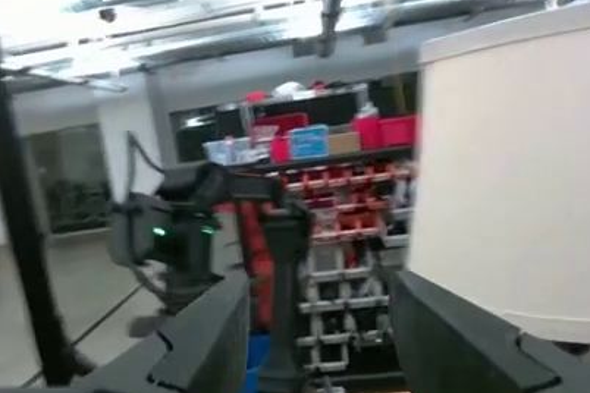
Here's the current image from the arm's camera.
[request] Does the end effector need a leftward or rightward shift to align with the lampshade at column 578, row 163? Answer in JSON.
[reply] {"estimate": "right"}
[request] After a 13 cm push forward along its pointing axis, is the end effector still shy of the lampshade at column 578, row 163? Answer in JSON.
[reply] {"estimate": true}
